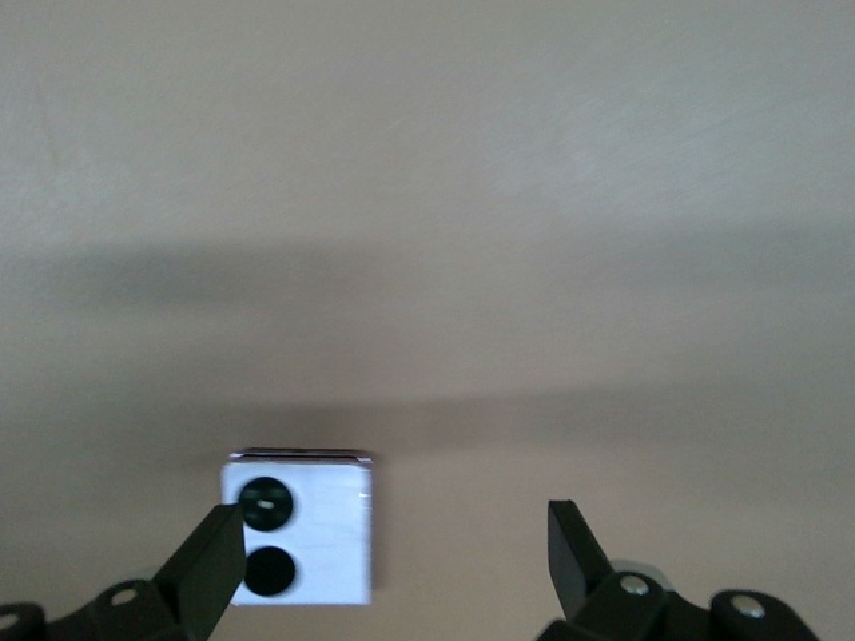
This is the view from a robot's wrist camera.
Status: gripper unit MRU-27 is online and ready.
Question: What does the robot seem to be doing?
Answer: It seems to be moving its open gripper near a small white object, perhaps to pick it up.

Question: Which way is the spot at (314, 534), left or right of the gripper jaws? Use a full sentence.
Answer: The lateral correction needed for the spot at (314, 534) is to the left.

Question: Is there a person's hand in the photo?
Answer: No, there is no hand in view.

Question: How far is it, along the gripper's heading, from the fingertips to the spot at (314, 534)? Use a full sentence.
Answer: The spot at (314, 534) lies ahead of the gripper tips, along the gripper axis, by 3.6 in.

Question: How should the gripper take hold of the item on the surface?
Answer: Gently, by its opposite sides

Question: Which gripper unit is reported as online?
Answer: MRU-27

